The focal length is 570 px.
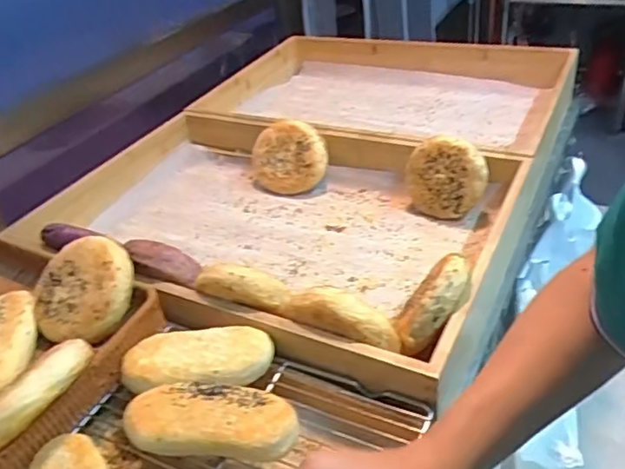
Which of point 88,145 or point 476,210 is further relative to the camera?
point 88,145

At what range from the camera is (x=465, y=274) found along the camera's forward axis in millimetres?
553

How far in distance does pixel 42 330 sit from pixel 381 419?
0.37m

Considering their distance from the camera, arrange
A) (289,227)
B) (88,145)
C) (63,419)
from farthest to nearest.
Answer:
(88,145) > (289,227) > (63,419)

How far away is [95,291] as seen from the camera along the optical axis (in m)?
0.59

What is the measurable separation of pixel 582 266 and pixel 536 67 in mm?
777

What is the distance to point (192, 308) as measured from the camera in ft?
2.03

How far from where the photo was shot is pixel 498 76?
1.07 metres

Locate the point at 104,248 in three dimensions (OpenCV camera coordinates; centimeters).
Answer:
(-22.6, 1.6, 62.1)

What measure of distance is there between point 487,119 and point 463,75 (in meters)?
0.10

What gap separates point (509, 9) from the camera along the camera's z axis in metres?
1.82

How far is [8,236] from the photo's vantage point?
0.74 metres

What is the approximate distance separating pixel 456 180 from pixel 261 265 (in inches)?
11.11

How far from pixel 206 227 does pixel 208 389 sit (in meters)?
0.40

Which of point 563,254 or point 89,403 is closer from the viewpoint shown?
point 89,403

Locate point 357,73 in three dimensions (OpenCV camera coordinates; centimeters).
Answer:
(9.7, -34.9, 124.0)

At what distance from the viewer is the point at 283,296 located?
578 mm

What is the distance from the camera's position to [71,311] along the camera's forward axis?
593 millimetres

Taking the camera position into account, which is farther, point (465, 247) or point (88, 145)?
point (88, 145)

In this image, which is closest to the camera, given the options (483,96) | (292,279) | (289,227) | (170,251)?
(170,251)

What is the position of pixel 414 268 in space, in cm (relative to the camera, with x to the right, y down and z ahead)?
(12.9, 4.3, 72.0)

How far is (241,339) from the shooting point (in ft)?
1.80

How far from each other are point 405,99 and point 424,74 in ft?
0.26
